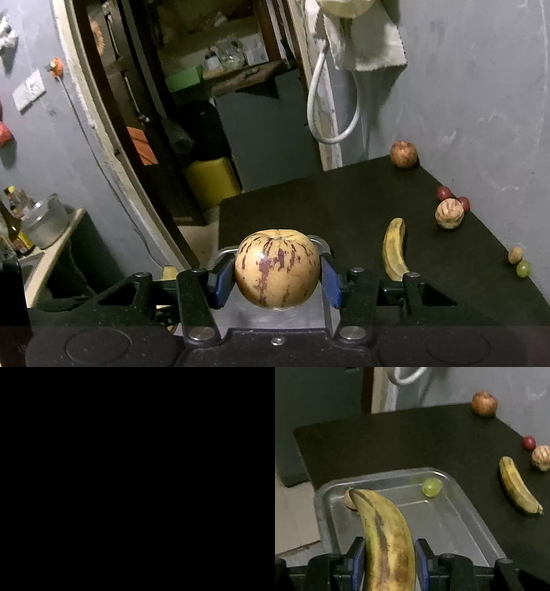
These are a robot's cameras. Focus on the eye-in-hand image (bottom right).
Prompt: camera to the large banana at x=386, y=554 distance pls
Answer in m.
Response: 0.135 m

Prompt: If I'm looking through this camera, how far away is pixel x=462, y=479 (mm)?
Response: 437 mm

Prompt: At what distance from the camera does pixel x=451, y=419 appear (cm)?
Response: 58.9 cm

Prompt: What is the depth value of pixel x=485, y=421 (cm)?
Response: 61.5 cm

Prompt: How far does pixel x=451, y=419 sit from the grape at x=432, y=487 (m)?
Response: 0.266 m

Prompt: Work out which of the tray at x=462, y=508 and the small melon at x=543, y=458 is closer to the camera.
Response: the tray

